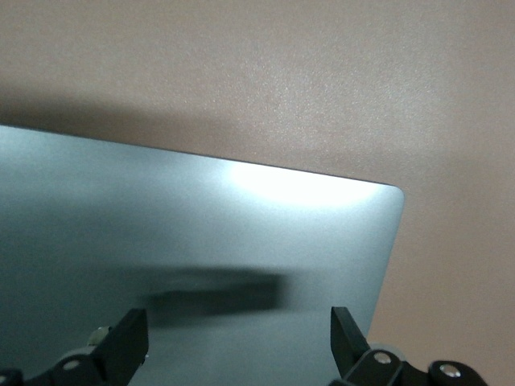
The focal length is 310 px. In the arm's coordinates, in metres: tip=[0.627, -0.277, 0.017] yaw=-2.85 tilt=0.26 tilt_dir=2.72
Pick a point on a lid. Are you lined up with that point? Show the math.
Lid: pixel (202, 233)
Spot straight below the gripper: (236, 298)
Gap right in the picture ≈ -0.017 m
Gap up in the picture ≈ 0.041 m
Picture right, in the arm's axes = (cos(yaw), sin(yaw)) = (cos(-2.85), sin(-2.85)) = (-0.958, -0.287)
Picture up, in the arm's axes = (-sin(yaw), cos(yaw)) = (0.287, -0.958)
Move = gap right × picture right + gap up × picture up = -0.017 × (-0.958, -0.287) + 0.041 × (0.287, -0.958) = (0.028, -0.034) m
Target = tip + move = (0.627, -0.277) + (0.028, -0.034) = (0.655, -0.311) m
Distance to move = √(0.028² + (-0.034)²) = 0.044 m
Lined up (within 0.02 m)? 0.044 ≥ 0.02, so no
